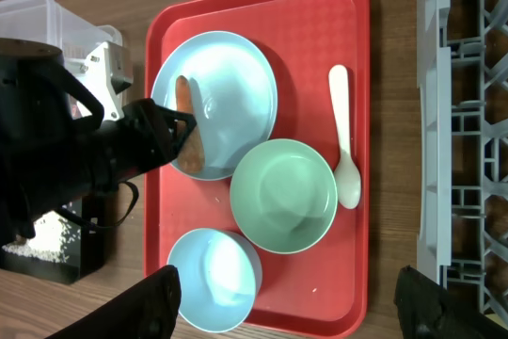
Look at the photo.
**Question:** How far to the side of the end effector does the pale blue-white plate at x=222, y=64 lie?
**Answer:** Left 0.087 m

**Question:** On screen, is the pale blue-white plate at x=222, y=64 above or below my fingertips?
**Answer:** Above

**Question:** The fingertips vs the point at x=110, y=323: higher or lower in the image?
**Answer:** Higher

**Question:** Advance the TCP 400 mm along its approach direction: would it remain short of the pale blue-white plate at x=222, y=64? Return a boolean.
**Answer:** False

